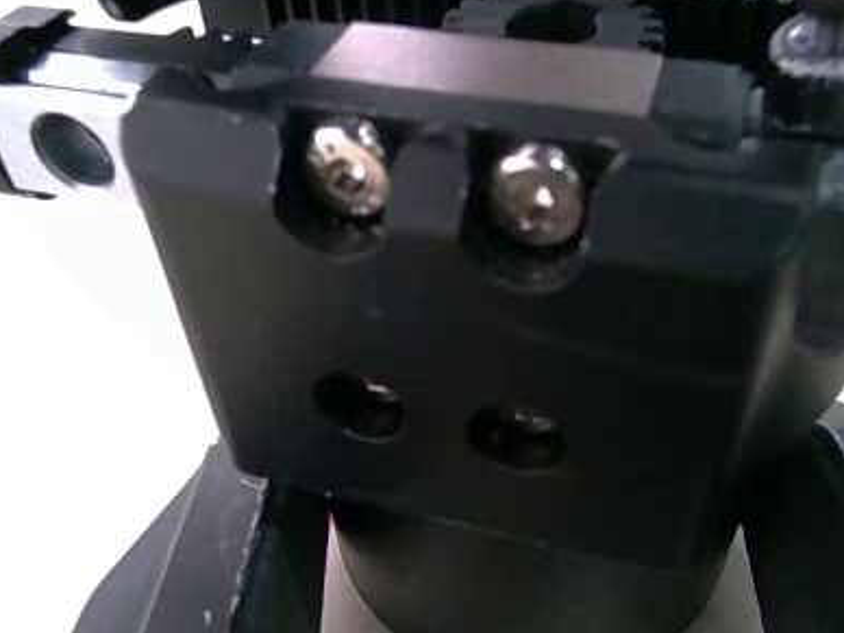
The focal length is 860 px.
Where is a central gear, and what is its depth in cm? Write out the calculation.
Pixel: (566, 14)
Opposite edges: (462, 3), (661, 23)
Span in pixels = √((661 - 462)² + (23 - 3)²) = 200 px
Real span ≈ 1.4 cm
Distance = focal length · real span / span in pixels = 860 · 1.4 / 200 = 6.0 cm
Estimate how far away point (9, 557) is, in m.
0.099
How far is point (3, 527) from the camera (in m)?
0.102
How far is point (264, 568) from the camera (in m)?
0.063
